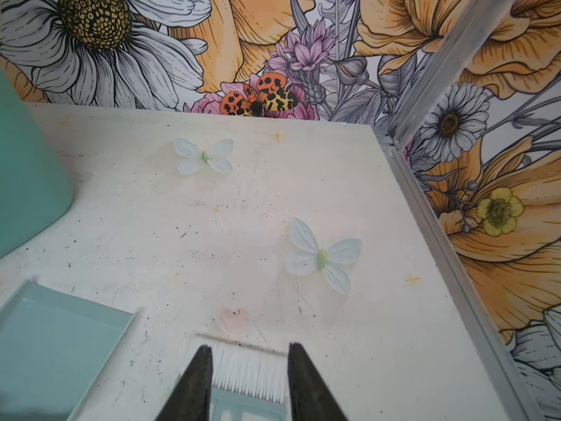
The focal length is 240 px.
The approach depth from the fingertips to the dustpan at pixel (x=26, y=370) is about 82 millimetres.
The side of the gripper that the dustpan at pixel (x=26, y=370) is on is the left.
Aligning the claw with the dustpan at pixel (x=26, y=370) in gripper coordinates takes 212 millimetres left and 131 millimetres down.
